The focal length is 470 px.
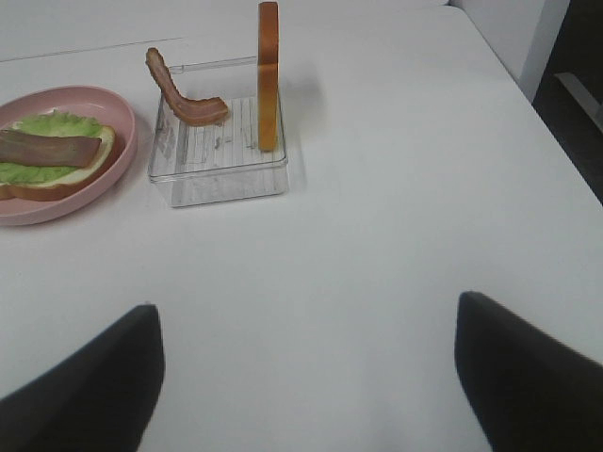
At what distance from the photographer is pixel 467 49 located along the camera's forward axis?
2.022 feet

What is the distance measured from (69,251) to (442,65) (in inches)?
18.86

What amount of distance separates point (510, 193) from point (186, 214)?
12.44 inches

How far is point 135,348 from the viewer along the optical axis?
0.101m

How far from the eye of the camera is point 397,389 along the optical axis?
0.342 meters

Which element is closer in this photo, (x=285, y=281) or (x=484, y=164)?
(x=285, y=281)

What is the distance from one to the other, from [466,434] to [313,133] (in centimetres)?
33.5

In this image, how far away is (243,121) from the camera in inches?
21.90

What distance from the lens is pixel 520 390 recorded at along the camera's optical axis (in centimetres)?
9.0

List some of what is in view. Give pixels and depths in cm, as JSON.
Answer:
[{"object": "bacon strip", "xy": [193, 111], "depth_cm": 56.3}]

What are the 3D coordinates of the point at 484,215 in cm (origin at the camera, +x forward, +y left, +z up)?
(43.9, -17.0, -0.6)

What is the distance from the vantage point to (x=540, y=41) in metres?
0.540

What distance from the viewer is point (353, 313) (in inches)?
15.12

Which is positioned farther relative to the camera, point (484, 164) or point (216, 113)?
point (216, 113)

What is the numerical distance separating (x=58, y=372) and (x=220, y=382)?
0.950ft

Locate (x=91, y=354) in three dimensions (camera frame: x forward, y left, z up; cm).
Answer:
(9.1, 4.0, -2.8)

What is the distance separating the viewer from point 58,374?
0.085 metres

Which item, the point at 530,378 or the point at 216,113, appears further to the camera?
the point at 216,113
